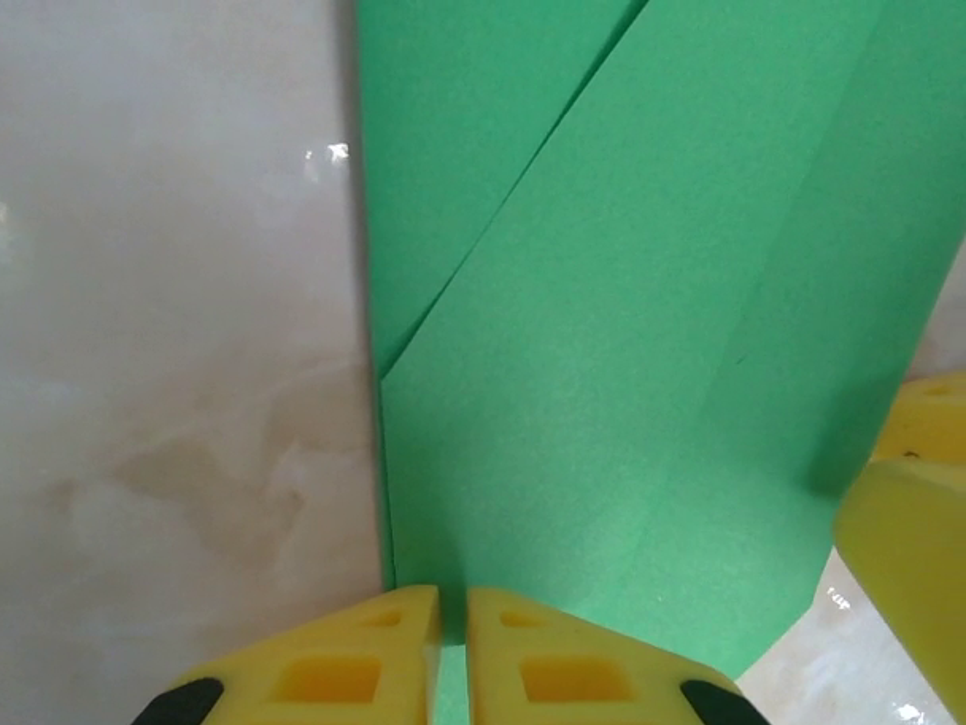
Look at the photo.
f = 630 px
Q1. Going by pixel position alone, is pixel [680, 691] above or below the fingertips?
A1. Below.

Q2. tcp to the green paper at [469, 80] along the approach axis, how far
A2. Around 0.8 cm.

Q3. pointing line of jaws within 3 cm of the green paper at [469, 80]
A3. No.

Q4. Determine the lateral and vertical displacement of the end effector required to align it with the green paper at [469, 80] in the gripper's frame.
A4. Right by 0.2 cm, then up by 7.2 cm.

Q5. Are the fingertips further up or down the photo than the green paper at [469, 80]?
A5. Down.

